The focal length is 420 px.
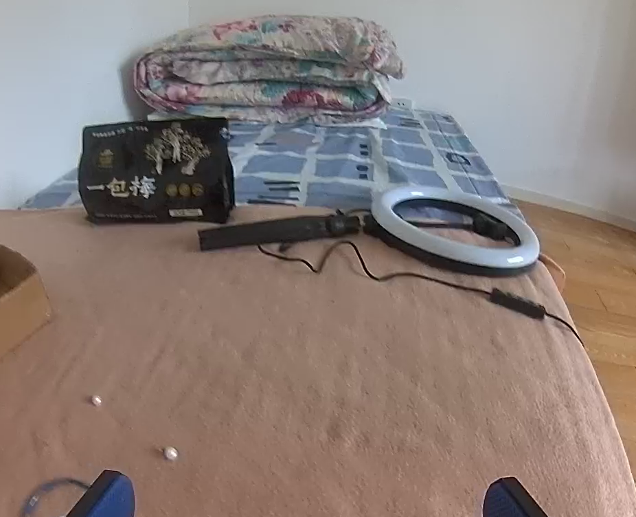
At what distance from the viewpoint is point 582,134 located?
1.473 metres

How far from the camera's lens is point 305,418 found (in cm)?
31.4

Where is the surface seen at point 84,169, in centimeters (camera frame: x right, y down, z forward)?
(-35.0, -15.3, 57.0)

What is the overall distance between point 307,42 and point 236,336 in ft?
2.984

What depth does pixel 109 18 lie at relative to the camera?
970 millimetres

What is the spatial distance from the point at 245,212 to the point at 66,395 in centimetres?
37.5

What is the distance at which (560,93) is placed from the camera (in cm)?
141.3

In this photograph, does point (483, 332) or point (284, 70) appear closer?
point (483, 332)

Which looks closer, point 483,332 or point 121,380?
point 121,380

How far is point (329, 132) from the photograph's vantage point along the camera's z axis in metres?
1.111

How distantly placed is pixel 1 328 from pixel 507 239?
67.7 centimetres

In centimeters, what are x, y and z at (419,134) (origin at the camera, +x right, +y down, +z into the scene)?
(29.3, -37.4, 118.9)

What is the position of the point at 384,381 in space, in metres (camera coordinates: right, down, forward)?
(0.058, 0.105, 0.350)

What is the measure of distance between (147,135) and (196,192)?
0.118 m

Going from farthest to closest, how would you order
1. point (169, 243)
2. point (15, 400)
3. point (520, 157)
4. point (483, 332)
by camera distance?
point (520, 157)
point (169, 243)
point (483, 332)
point (15, 400)

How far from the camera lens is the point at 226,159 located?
0.572m

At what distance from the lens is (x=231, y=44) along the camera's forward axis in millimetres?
1035

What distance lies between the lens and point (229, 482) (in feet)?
0.853

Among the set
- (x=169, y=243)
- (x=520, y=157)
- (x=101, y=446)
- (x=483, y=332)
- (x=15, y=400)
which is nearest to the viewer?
(x=101, y=446)

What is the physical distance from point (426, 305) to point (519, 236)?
249 millimetres

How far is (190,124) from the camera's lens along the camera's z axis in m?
0.557

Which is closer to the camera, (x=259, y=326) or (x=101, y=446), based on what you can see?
(x=101, y=446)

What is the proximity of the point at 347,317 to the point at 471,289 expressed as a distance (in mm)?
163
